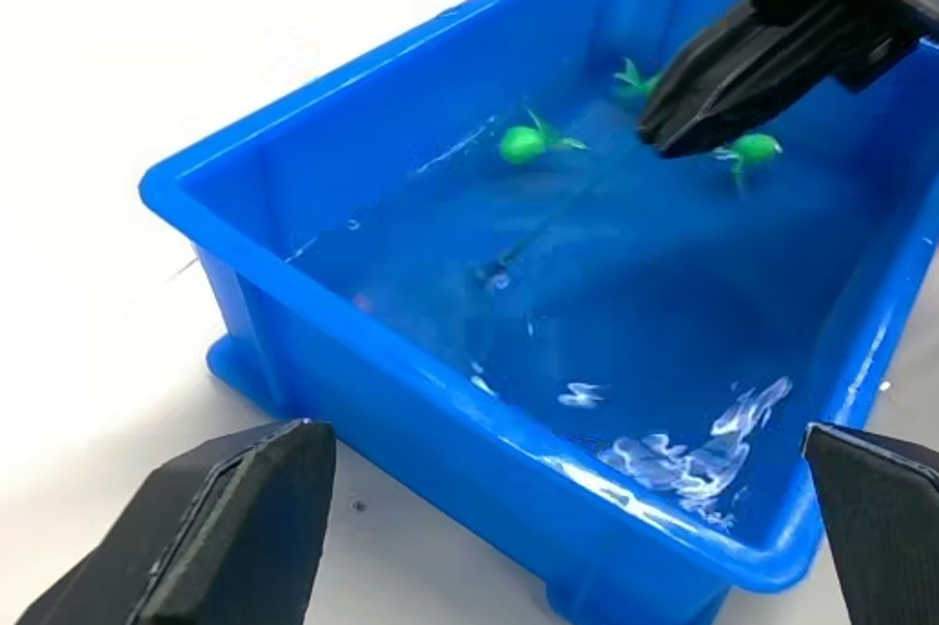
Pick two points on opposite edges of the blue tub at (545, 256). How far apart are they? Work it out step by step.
Real span ≈ 19.7 cm
Edges: (231, 126), (873, 393)
Span in pixels = √((873 - 231)² + (393 - 126)²) = 695 px
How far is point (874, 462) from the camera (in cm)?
8.2
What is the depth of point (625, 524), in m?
0.16
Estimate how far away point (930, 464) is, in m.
0.07
